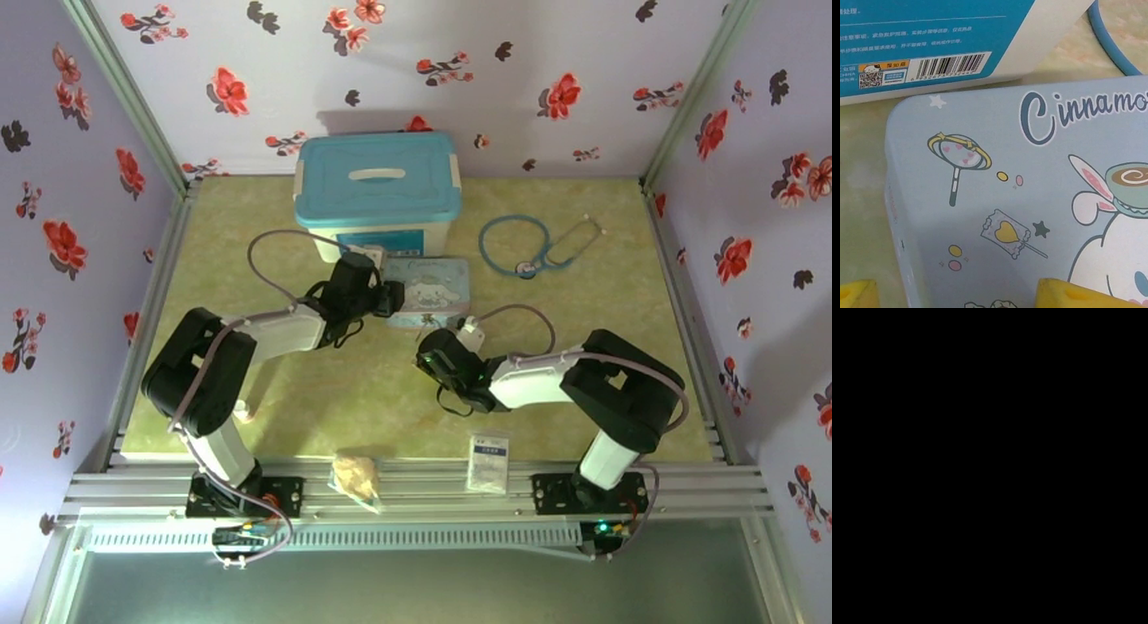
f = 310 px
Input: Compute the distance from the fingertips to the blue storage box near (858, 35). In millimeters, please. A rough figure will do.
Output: Looks like 105 millimeters.
